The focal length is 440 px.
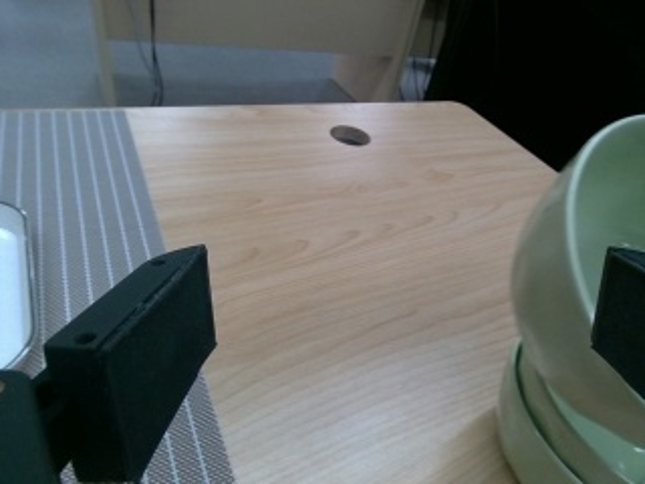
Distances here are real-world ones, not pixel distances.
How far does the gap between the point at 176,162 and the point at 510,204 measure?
1.147 feet

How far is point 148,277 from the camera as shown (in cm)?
8.3

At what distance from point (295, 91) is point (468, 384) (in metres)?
2.161

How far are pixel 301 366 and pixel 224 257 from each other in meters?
0.108

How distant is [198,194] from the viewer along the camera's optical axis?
1.276 feet

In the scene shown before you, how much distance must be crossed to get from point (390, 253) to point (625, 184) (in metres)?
0.219

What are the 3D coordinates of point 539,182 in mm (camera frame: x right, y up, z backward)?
(271, 74, -522)

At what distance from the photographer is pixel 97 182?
14.89 inches

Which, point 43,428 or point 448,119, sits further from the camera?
point 448,119

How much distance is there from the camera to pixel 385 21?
1774 mm

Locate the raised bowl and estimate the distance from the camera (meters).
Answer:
(633,212), 0.169 meters

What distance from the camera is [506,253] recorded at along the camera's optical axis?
40.0 centimetres

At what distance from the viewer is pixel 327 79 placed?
246.3 centimetres

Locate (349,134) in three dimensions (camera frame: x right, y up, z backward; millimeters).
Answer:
(34, 131, -528)

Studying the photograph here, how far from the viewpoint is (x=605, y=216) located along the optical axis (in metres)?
0.170

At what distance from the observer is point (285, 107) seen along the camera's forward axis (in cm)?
55.0

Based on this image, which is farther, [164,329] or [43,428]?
[164,329]

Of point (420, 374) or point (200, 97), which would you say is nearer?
point (420, 374)
